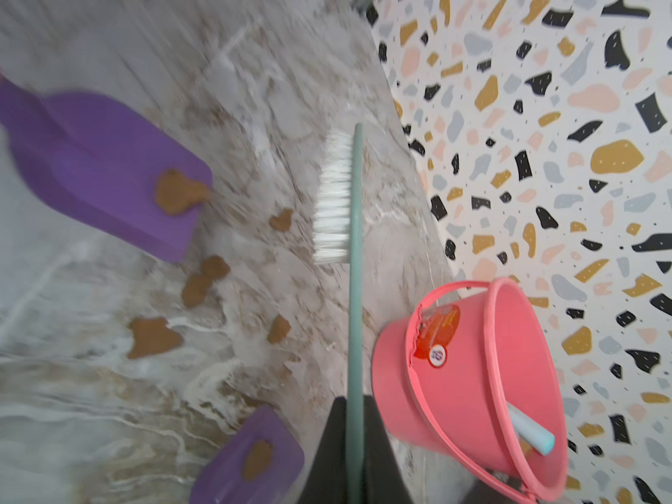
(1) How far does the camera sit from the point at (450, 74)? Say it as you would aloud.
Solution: six hundred eight millimetres
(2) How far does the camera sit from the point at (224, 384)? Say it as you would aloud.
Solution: two hundred sixty-six millimetres
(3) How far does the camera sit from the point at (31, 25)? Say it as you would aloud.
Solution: two hundred forty-six millimetres
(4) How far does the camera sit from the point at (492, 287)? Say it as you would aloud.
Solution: two hundred ninety-six millimetres
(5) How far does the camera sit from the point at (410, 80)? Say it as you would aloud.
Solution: six hundred seventy-three millimetres
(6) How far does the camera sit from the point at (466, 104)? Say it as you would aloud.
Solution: five hundred ninety-eight millimetres
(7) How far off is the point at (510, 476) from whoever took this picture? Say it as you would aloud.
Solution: two hundred sixty-one millimetres
